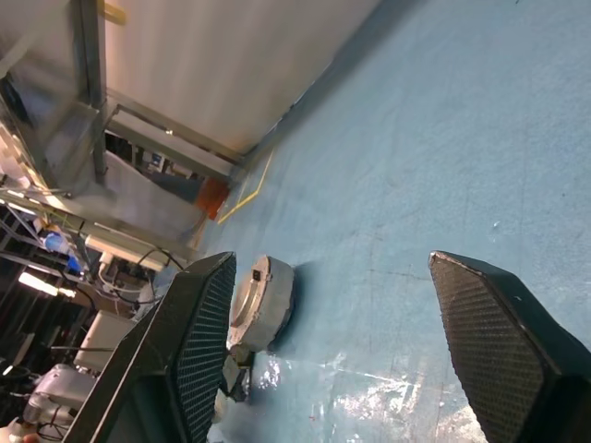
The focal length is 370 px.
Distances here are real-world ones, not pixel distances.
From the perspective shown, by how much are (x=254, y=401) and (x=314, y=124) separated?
1.331 feet

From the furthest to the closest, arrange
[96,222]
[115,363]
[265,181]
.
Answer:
[96,222]
[265,181]
[115,363]

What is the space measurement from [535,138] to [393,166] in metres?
0.120

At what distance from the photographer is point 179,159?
0.985 m

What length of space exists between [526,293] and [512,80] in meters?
0.201

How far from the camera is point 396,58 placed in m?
0.390

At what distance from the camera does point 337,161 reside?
0.419m

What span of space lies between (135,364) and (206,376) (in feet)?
0.059

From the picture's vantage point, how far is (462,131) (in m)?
0.246

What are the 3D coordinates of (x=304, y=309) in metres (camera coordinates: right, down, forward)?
(0.011, 0.081, 0.337)

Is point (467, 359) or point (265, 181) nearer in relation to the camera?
point (467, 359)

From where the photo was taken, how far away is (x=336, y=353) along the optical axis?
0.265 m

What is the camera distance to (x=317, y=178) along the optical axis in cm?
45.7

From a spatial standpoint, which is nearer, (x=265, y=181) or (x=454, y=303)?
(x=454, y=303)

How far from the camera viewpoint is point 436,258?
0.101 metres

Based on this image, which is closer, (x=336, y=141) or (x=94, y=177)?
(x=336, y=141)

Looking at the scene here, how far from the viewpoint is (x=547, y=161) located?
0.588 feet

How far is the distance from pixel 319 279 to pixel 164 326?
0.272 metres

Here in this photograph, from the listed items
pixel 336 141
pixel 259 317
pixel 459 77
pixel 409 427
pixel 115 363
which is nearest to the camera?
pixel 115 363

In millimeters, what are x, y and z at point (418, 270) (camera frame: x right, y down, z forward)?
(78, 30, 226)

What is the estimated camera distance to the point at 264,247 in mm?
528

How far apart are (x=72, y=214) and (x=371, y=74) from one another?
785 millimetres

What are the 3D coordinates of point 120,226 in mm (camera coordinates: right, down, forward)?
(-428, 11, 901)
